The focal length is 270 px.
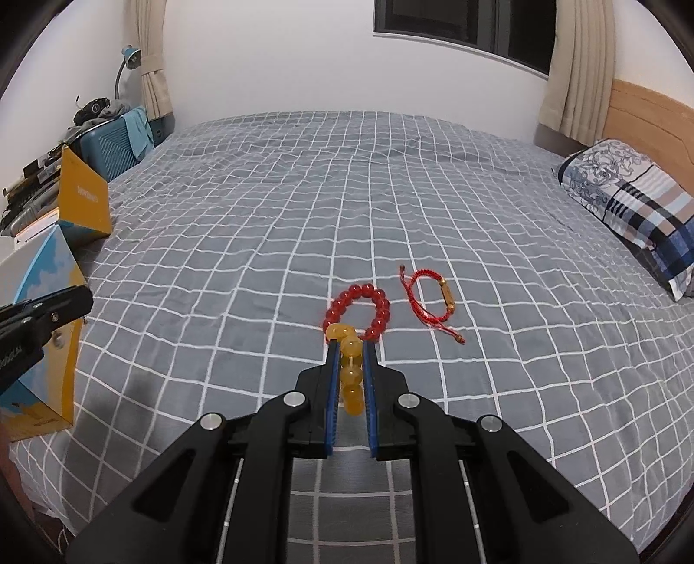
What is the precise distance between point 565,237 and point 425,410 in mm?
558

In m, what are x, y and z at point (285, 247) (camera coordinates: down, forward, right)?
(-0.046, 0.333, -0.089)

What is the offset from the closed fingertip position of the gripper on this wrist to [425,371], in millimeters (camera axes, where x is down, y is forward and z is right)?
(37, 81, 58)

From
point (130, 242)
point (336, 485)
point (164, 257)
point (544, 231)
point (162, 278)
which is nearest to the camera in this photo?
point (336, 485)

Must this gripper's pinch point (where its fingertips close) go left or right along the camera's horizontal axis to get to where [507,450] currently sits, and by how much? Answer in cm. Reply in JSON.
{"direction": "right", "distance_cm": 3.6}

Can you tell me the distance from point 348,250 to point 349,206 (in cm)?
14.4

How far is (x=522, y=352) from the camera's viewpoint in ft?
0.736

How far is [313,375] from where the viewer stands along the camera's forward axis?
0.088 metres

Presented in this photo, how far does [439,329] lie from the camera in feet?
0.793

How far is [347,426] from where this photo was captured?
0.574 ft

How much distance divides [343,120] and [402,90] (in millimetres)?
287

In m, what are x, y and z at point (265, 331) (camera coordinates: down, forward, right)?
(0.044, 0.231, -0.081)

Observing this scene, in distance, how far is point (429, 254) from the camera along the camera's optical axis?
33.2 cm

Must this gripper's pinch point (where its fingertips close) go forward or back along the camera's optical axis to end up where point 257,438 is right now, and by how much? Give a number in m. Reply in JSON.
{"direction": "back", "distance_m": 0.074}

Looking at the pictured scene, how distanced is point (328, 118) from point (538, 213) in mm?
794

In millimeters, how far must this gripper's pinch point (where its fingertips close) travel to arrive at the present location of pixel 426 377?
104

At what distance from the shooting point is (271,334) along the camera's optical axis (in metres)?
0.229

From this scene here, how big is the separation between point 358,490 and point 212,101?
1360 millimetres

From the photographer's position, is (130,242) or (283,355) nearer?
(283,355)

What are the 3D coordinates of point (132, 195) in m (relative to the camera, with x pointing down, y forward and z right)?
(-0.243, 0.518, -0.614)

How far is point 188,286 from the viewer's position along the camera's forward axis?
26.9cm

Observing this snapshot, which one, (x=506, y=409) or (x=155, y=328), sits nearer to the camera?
(x=506, y=409)

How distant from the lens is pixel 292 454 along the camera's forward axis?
58mm

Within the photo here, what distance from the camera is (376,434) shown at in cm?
6.3

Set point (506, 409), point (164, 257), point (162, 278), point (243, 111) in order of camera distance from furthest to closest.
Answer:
point (243, 111) → point (164, 257) → point (162, 278) → point (506, 409)

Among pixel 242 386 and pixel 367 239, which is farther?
pixel 367 239

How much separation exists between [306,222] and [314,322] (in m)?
0.196
